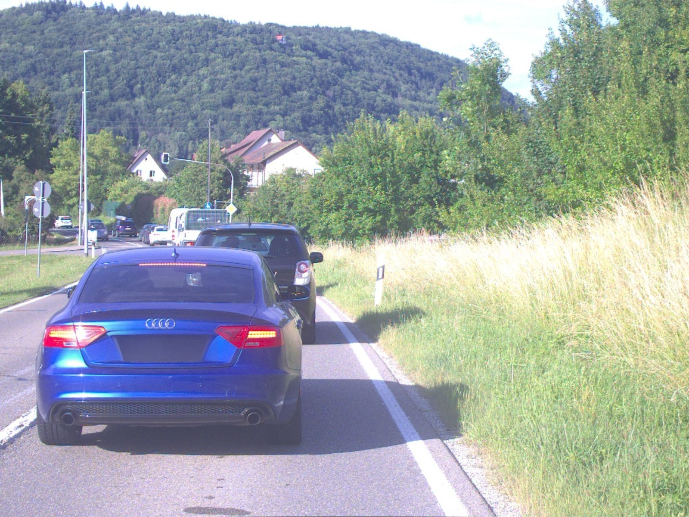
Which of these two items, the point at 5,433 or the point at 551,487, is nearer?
the point at 551,487

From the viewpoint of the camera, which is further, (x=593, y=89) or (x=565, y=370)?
(x=593, y=89)

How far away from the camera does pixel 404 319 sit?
2210cm

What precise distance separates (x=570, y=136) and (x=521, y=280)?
38.4 feet

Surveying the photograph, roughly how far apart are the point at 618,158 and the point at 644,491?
67.1 feet

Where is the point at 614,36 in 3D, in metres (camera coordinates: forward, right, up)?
(33.85, 6.18, 5.04)

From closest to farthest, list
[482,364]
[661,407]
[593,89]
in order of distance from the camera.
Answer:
[661,407], [482,364], [593,89]

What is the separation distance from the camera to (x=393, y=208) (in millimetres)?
67948

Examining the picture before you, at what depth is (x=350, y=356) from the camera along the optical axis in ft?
58.6

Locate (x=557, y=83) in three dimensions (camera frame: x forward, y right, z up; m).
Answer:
(41.16, 5.92, 4.85)

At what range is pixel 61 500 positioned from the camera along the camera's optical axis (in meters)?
8.30

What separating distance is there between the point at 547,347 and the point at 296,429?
25.0ft

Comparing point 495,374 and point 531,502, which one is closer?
point 531,502

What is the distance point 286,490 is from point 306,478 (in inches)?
14.9

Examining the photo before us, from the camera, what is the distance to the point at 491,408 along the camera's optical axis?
38.2 feet

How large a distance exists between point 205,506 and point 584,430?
286 centimetres

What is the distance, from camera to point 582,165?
31.7m

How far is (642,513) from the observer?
7170 mm

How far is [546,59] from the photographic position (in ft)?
137

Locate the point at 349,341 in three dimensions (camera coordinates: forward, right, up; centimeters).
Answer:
(1991, 7, -112)

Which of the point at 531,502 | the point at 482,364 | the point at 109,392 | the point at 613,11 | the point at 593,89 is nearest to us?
the point at 531,502

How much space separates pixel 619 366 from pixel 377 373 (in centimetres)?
321

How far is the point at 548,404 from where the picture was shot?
11.1 metres
